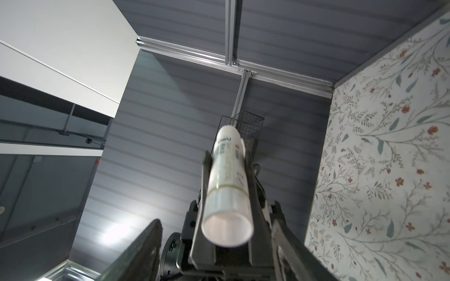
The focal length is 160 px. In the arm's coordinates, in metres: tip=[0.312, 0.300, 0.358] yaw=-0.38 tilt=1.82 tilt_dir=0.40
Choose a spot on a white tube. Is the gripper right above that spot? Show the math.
White tube: pixel (227, 185)
Going straight down, the gripper lands: right of the picture
Error right in the picture ≈ 0.023 m, after correcting for the viewing angle (in raw pixels, the point is left of the landing spot)
Error up in the picture ≈ -0.015 m
Picture right, in the arm's axes = (cos(yaw), sin(yaw)) = (cos(-0.38), sin(-0.38)) = (0.929, -0.371)
Picture up, in the arm's axes = (-sin(yaw), cos(yaw)) = (0.371, 0.929)
Move = error right × picture right + error up × picture up = 0.023 × (0.929, -0.371) + (-0.015) × (0.371, 0.929) = (0.016, -0.022) m
New position = tip + move = (0.312, 0.300) + (0.016, -0.022) = (0.328, 0.278) m
Length of the move = √(0.016² + (-0.022)²) = 0.027 m
Lined up (within 0.02 m)? 0.027 ≥ 0.02, so no
